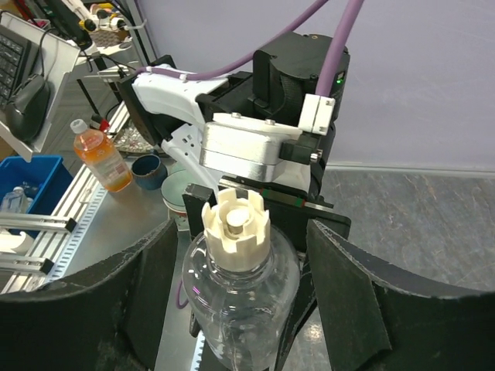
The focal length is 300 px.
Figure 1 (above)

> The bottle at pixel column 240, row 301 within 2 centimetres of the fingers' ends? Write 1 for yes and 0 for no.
0
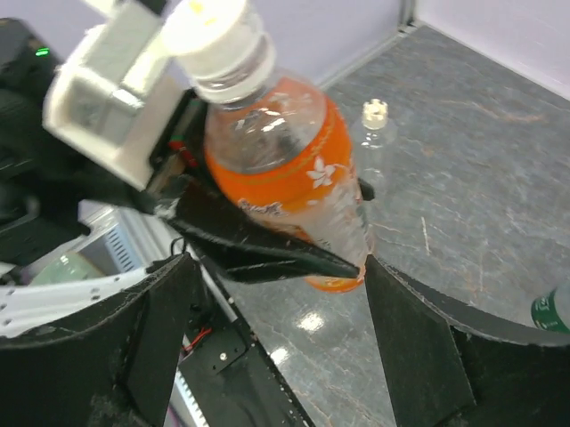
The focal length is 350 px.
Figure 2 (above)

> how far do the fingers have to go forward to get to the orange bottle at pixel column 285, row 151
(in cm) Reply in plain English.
That'd be 2.3 centimetres.
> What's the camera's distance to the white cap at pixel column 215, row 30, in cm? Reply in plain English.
Close to 10.1 centimetres.
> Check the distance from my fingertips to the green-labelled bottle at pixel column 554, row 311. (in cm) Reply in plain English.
About 39.7 centimetres.
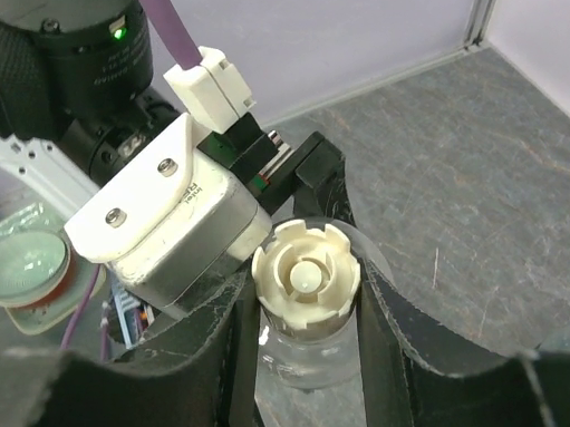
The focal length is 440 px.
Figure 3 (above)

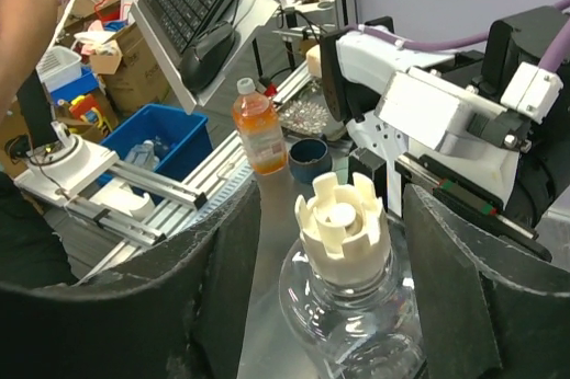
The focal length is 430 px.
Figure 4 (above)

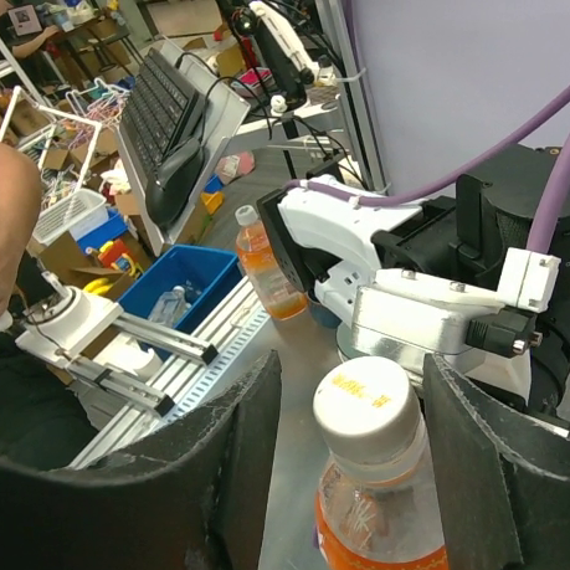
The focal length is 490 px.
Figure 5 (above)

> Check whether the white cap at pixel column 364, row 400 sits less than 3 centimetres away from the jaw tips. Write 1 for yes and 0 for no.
1
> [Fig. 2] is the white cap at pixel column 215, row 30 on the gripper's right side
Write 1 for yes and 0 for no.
0
